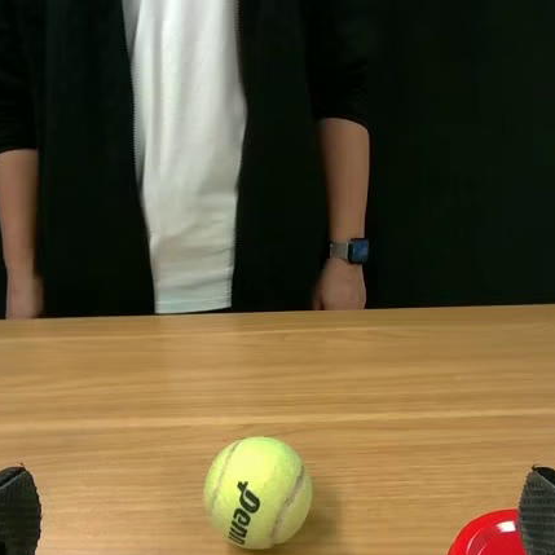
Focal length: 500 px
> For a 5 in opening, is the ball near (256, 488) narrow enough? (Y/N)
Y
